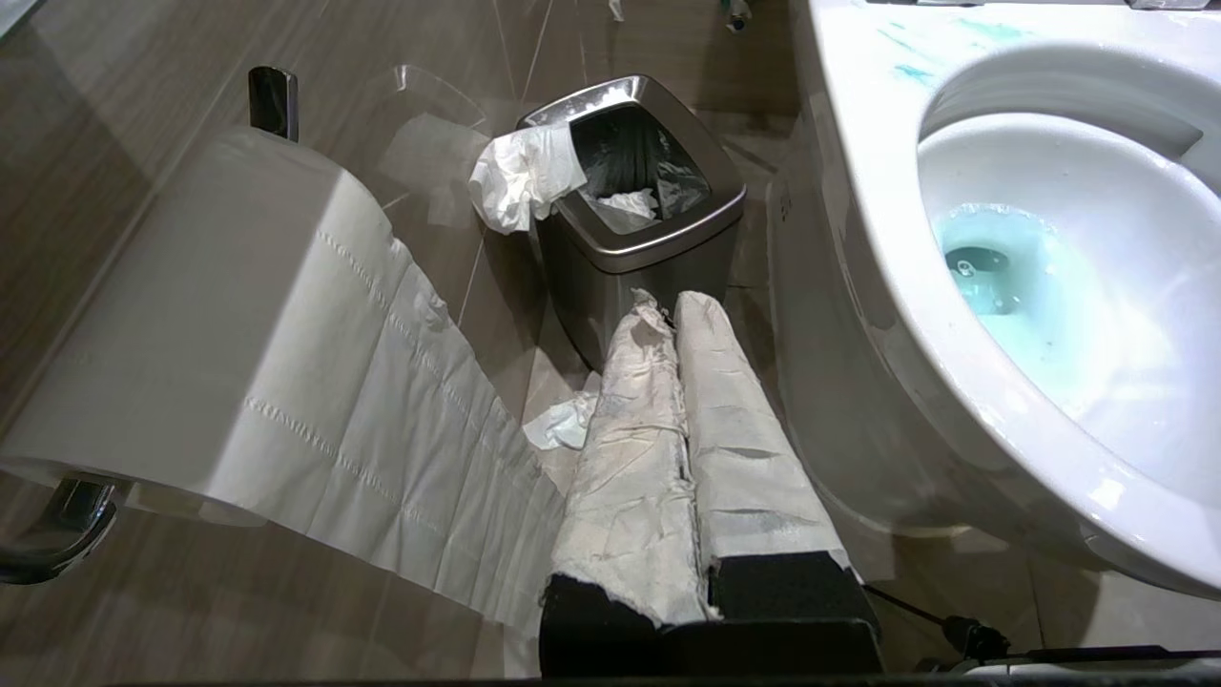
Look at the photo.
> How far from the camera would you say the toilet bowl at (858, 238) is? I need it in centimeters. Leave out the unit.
43.3
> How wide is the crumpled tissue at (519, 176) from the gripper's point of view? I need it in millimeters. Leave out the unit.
107
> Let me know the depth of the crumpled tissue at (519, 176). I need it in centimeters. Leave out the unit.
59.8
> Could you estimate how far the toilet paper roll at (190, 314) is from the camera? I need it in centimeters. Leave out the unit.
16.4
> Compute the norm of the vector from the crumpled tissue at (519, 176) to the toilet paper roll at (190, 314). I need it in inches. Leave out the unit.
18.2
